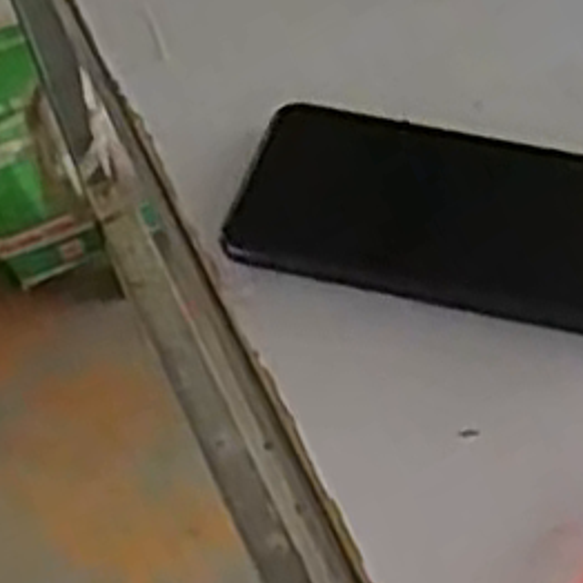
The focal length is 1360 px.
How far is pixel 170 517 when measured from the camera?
1374 mm

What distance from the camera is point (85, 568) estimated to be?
1362 mm

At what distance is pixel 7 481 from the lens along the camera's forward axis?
1.407 m

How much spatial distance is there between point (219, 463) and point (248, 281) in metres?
0.723

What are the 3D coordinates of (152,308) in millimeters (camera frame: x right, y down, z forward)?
(-128, 14, 1290)

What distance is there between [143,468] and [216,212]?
0.907 m

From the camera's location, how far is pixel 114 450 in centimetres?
141.3

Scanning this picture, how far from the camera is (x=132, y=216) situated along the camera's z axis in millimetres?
1391

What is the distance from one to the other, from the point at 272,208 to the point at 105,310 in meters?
0.979

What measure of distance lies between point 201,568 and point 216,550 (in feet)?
0.071

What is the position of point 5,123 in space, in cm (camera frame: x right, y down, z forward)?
(-30.0, -17.8, 146.6)

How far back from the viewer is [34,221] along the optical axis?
145.7 cm

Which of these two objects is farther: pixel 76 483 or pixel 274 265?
pixel 76 483

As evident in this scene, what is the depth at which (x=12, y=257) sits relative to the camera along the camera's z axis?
1479 mm

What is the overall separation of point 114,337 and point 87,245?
0.100m

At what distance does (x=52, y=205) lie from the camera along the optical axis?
144.6 centimetres

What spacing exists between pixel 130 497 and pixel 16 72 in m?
0.486

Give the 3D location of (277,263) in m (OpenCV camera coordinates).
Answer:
(-0.005, -0.010, 0.507)

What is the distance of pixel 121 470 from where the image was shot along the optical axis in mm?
1403
